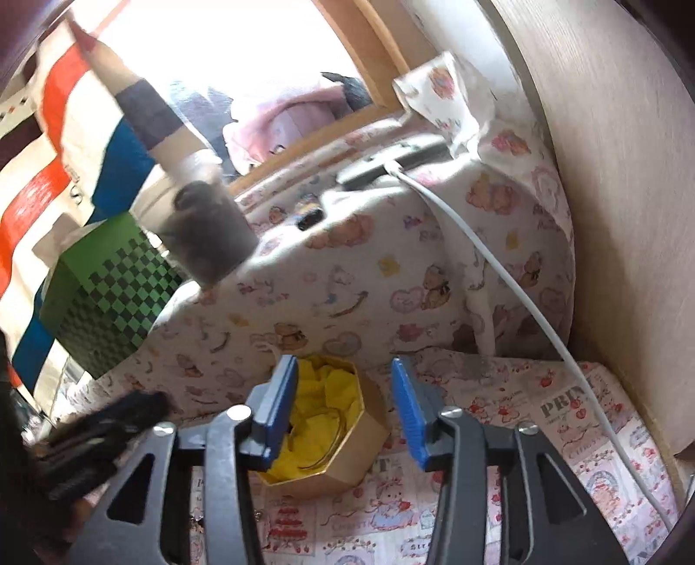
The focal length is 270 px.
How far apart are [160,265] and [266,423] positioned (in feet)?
1.010

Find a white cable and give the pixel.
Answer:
(499, 270)

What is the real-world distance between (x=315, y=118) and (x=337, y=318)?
0.912ft

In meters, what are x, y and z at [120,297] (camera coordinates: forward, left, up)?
(0.204, 0.235, -0.005)

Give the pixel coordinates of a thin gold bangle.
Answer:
[336, 439]

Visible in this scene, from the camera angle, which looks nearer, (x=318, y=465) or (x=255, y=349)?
(x=318, y=465)

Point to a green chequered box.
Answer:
[108, 296]

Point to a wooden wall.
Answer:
(629, 217)

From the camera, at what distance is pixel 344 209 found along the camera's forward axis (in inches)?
7.03

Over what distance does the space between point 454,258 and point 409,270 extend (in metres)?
0.035

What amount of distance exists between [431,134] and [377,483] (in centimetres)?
28.4

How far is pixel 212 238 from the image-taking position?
198 mm

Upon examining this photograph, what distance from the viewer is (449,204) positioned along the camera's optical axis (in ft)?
0.517

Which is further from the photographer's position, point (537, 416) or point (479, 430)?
point (537, 416)

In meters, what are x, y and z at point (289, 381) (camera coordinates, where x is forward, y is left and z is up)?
(0.095, 0.021, -0.033)

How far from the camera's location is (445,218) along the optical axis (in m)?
0.160

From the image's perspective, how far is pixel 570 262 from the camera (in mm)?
161

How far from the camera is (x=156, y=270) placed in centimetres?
27.0

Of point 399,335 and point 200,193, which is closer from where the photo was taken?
point 200,193

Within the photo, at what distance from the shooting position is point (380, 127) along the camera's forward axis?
0.238 meters

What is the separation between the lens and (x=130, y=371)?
255mm
